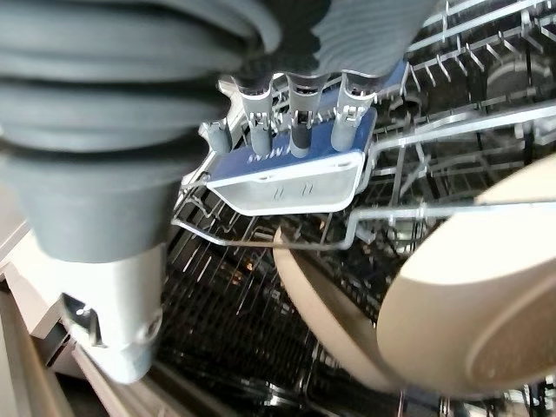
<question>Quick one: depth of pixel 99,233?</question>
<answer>2.4 inches</answer>
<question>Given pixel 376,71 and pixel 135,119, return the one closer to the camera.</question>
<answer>Pixel 135,119</answer>
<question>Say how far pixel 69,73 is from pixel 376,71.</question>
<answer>3.1 inches</answer>
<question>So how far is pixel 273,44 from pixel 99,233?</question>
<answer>2.2 inches</answer>
